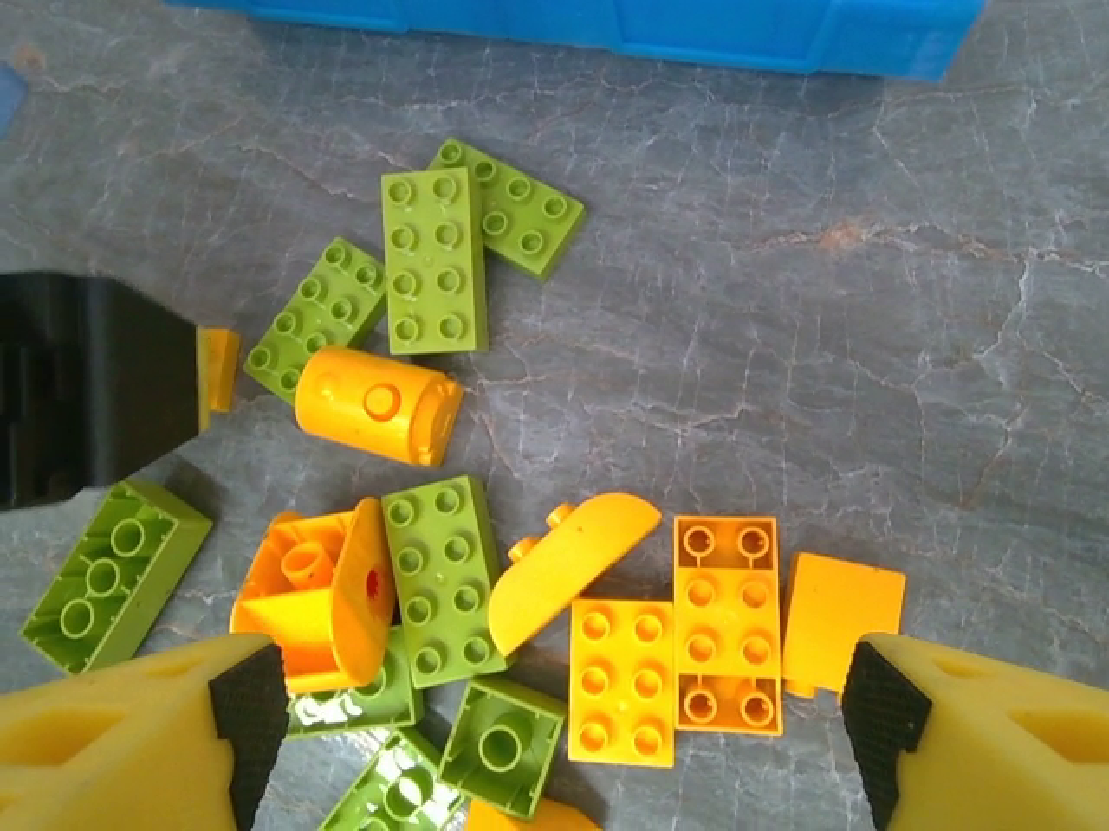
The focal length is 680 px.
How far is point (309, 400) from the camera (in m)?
0.230
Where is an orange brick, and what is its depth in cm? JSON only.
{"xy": [621, 639], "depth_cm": 20.9}
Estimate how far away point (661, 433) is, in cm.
23.9
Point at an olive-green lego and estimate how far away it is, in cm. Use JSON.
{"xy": [529, 220], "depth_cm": 25.3}
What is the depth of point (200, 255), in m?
0.283
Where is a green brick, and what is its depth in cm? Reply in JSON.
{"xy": [94, 615], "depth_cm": 23.4}
